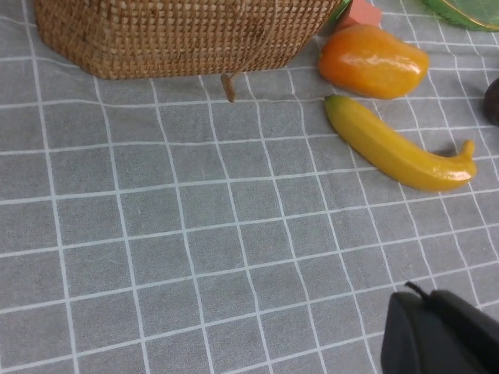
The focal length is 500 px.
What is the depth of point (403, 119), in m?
0.54
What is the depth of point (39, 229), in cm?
36.7
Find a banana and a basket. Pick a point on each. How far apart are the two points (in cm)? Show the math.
Banana: at (430, 173), depth ≈ 48.9 cm
Basket: at (127, 38), depth ≈ 38.2 cm
Difference in the image plane ≈ 29.2 cm
Depth difference = 48.9 - 38.2 = 10.7 cm
Total distance = sqrt(difference in the image plane^2 + depth difference^2) = sqrt(29.2^2 + 10.7^2) = 31.1 cm
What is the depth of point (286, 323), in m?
0.41
